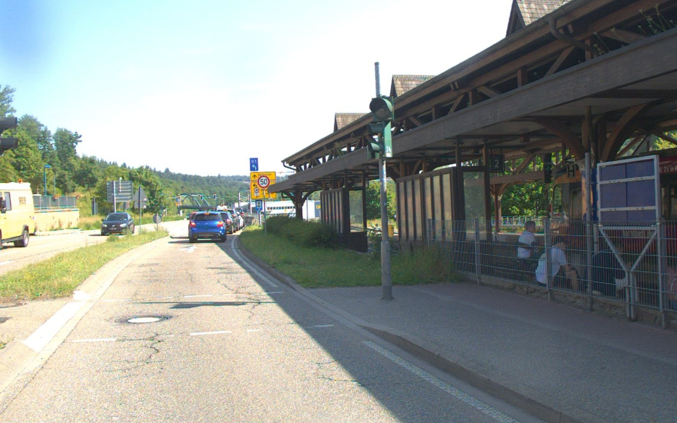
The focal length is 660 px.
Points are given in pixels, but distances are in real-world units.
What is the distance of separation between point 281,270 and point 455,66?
20.5 ft

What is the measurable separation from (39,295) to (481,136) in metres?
9.16

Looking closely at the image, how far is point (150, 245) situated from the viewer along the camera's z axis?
2953cm

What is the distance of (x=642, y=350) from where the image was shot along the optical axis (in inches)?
264

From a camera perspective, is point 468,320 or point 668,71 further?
point 468,320

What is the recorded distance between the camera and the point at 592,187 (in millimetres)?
9144

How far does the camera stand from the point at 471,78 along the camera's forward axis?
16.5 m

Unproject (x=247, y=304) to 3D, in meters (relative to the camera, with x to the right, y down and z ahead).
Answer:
(-1.50, 1.47, 11.04)

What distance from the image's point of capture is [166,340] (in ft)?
26.5

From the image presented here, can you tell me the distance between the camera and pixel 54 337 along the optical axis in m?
8.39

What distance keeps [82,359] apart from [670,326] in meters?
6.69

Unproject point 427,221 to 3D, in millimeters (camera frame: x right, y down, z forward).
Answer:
(2202, 239, 16333)

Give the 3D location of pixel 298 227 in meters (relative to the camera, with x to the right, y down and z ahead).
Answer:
(-1.60, 0.62, 26.41)

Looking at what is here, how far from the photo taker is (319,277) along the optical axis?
13603mm

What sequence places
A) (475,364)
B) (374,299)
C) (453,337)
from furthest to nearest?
1. (374,299)
2. (453,337)
3. (475,364)

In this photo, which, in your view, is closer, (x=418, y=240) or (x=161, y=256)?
(x=418, y=240)

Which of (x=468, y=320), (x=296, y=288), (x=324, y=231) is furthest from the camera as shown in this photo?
(x=324, y=231)

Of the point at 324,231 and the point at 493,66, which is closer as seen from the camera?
the point at 493,66

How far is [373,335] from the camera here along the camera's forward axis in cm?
813

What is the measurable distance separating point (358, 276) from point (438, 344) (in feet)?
22.1

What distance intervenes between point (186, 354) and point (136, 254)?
17558 millimetres

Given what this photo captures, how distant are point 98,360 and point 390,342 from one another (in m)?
3.18

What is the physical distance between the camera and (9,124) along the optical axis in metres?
9.51
